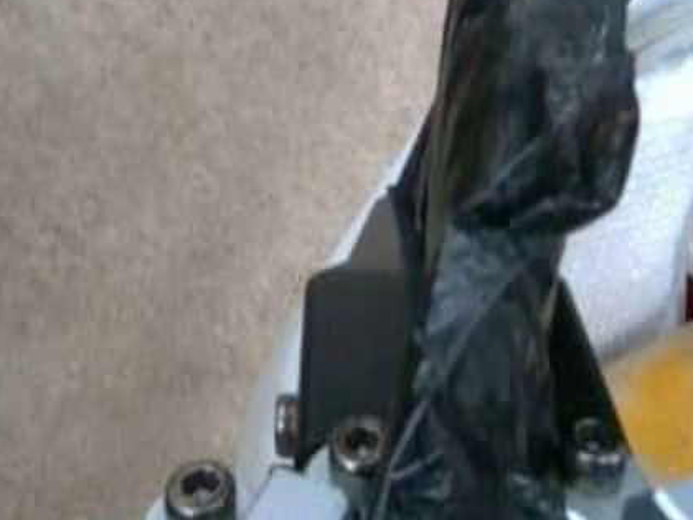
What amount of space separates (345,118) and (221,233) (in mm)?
124

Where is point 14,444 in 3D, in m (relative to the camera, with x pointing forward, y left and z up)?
(0.422, 0.174, -0.072)

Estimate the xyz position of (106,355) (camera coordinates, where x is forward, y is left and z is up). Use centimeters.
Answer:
(45.7, 13.6, -4.0)

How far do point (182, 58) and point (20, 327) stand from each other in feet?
0.610

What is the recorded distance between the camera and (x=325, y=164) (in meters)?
0.563

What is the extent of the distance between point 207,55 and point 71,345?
0.191 m

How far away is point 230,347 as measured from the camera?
48.4 cm

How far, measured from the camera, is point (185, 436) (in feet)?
1.485

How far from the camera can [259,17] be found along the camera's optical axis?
0.597 m

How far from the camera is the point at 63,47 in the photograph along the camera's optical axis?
1.742 ft

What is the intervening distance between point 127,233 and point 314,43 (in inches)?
7.50

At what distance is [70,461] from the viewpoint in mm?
428

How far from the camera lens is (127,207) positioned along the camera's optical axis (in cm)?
49.9

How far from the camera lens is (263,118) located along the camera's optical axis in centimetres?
56.1

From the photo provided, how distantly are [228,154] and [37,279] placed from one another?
139mm

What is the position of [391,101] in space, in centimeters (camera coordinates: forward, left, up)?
(60.7, -3.3, 8.9)

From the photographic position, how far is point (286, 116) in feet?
1.862
